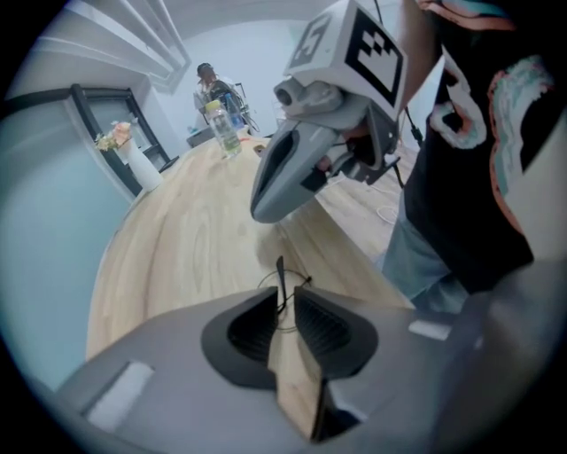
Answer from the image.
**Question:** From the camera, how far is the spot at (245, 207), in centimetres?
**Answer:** Close to 22.7 centimetres.

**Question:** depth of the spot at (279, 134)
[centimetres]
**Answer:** 12.9 centimetres.

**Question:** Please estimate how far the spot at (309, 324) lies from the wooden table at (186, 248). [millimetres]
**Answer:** Estimated: 229 millimetres.

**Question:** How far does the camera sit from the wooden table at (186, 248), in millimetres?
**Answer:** 204 millimetres from the camera.

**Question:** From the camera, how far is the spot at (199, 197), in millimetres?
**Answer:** 303 millimetres from the camera.

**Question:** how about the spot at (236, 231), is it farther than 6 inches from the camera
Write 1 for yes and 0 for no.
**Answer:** 1

